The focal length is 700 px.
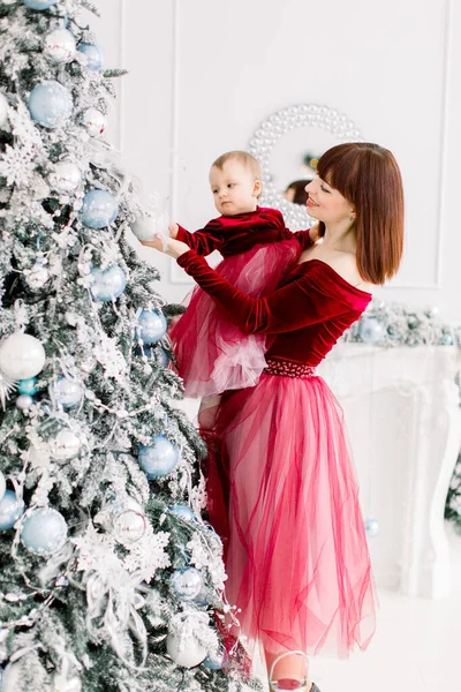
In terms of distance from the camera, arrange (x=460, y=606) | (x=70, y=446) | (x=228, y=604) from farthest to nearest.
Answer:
(x=460, y=606) > (x=228, y=604) > (x=70, y=446)

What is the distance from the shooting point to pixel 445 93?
322cm

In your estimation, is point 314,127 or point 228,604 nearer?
point 228,604

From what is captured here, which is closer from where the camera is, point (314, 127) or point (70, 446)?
point (70, 446)

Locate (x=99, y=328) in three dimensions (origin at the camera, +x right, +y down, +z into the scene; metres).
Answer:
(-0.26, -0.04, 1.39)

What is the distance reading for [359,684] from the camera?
7.46 ft

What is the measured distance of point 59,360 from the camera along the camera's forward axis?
1336 mm

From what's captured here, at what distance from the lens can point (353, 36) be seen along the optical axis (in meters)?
3.17

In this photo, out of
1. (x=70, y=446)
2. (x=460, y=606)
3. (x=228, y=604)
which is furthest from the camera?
(x=460, y=606)

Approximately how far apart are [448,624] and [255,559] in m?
1.38

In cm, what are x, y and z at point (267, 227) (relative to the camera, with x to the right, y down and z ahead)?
(10, -31, 183)

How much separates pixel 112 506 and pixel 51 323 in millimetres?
376

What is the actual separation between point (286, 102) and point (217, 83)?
32 centimetres

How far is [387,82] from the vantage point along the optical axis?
10.5 ft

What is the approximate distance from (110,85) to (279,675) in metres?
1.44

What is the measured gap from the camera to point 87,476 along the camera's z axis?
140 centimetres

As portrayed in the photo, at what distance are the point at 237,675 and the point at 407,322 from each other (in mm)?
1783

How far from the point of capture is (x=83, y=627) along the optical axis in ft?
4.42

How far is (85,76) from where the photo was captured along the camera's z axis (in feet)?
4.43

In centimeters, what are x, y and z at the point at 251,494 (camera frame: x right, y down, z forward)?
(5, 37, 177)

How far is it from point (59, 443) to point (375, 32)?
8.67 ft

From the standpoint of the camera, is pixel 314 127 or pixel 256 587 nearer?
pixel 256 587

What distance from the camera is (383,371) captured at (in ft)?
9.95
